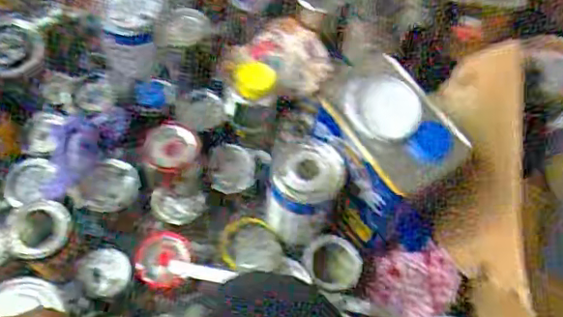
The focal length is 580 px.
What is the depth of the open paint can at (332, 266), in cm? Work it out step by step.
Edges: (302, 263), (363, 263)
Physical size ≈ 7.8 cm
Apparent size = 363 − 302 = 61 px
Depth = focal length × physical size ÷ apparent size = 580 × 7.8 ÷ 61 = 74.2 cm
